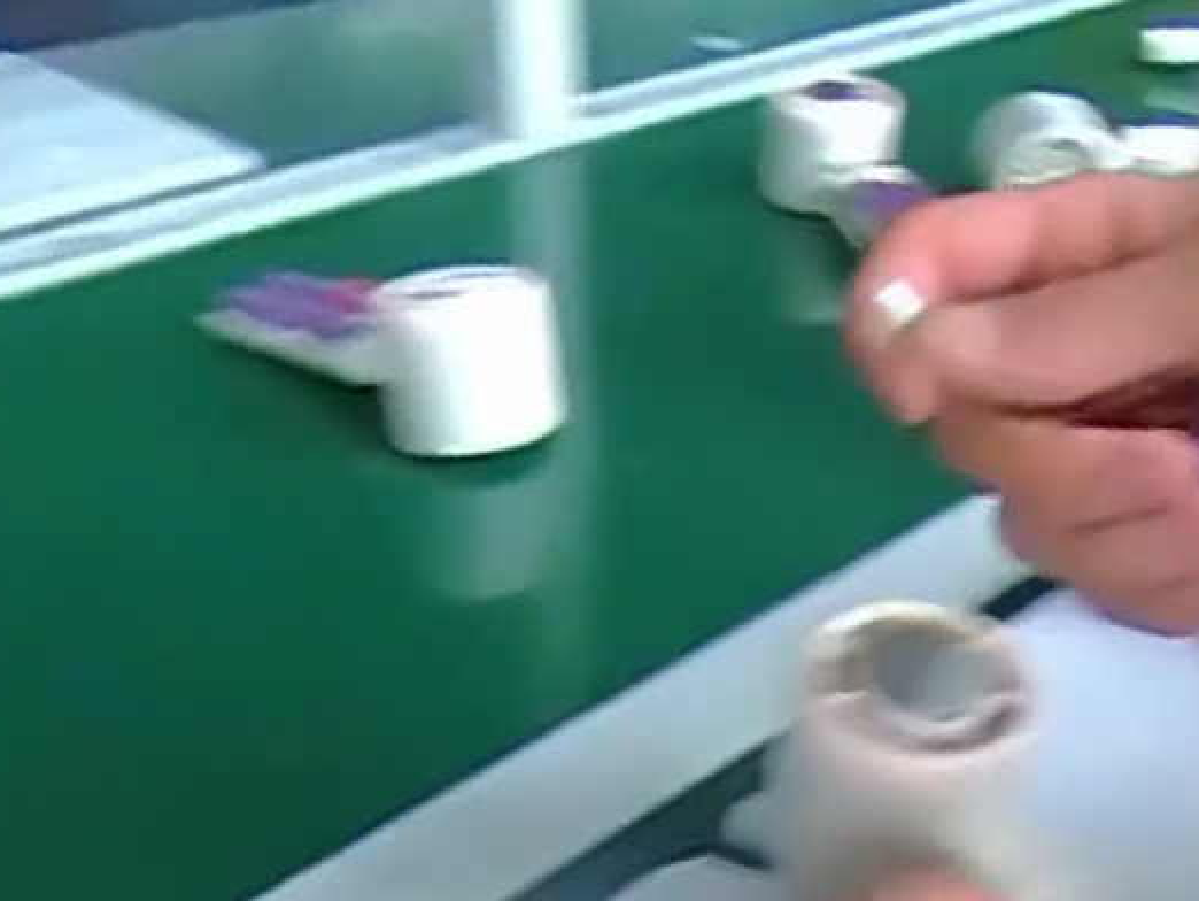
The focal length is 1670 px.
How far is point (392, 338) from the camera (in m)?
0.60
